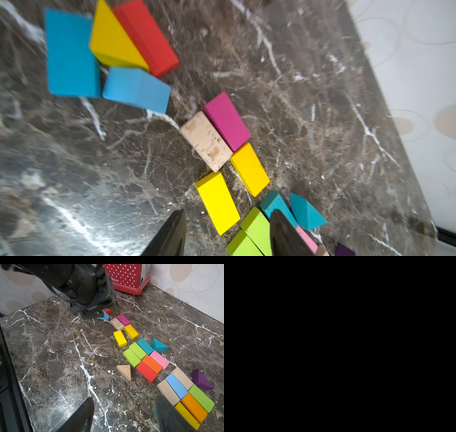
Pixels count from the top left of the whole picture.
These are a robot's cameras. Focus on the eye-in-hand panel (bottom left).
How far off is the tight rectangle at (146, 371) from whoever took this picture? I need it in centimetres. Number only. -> 28.5
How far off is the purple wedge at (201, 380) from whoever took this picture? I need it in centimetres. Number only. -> 26.1
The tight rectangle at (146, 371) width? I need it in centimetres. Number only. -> 3.2
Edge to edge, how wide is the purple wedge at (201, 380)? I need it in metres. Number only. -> 0.033
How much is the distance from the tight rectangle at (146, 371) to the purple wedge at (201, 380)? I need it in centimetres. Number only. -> 15.0
